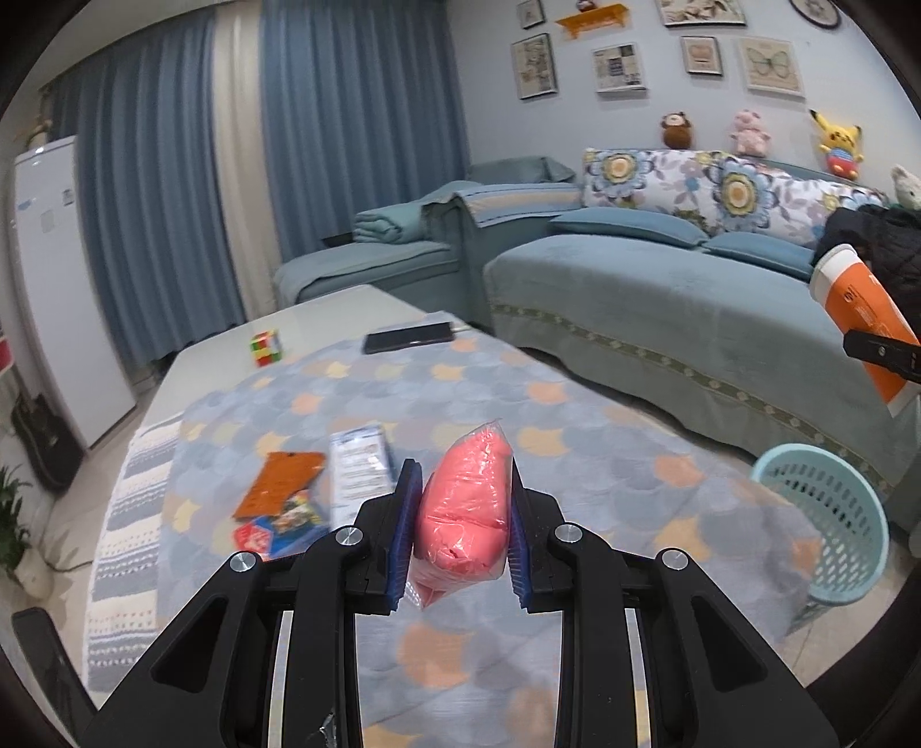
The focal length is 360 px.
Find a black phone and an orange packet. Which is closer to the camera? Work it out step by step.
Black phone: at (409, 338), depth ≈ 62.1 cm
Orange packet: at (282, 475), depth ≈ 33.9 cm
Compare the depths: 33.9 < 62.1
Answer: orange packet
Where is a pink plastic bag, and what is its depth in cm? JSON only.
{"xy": [469, 501], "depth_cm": 9.6}
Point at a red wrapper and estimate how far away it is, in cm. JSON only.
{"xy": [259, 533], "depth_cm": 26.0}
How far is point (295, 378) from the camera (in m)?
0.546
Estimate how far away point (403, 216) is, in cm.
152.3
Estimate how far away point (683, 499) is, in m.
0.257
